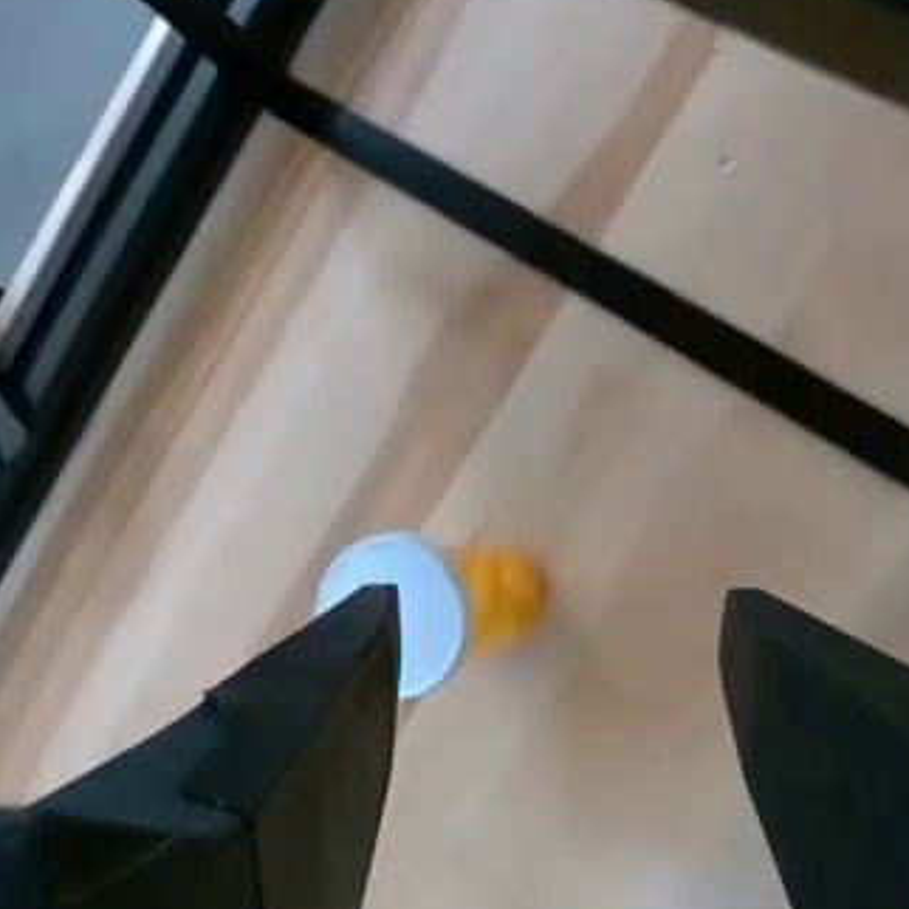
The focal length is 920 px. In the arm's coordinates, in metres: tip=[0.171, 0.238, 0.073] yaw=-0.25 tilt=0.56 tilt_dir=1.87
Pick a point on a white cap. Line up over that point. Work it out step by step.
White cap: at (390, 560)
Spot straight below the gripper: (678, 610)
Gap right in the image ≈ -0.036 m
Gap up in the image ≈ 0.009 m
Image right, in the arm's axes = (cos(yaw), sin(yaw)) = (cos(-0.25), sin(-0.25)) = (0.969, -0.247)
Image up, in the arm's axes = (-sin(yaw), cos(yaw)) = (0.247, 0.969)
Move = gap right × image right + gap up × image up = -0.036 × (0.969, -0.247) + 0.009 × (0.247, 0.969) = (-0.033, 0.018) m
New position = tip + move = (0.171, 0.238) + (-0.033, 0.018) = (0.138, 0.256) m
Distance to move = √((-0.033)² + 0.018²) = 0.038 m
Lined up to begin with (within 0.02 m)? 0.038 ≥ 0.02, so no
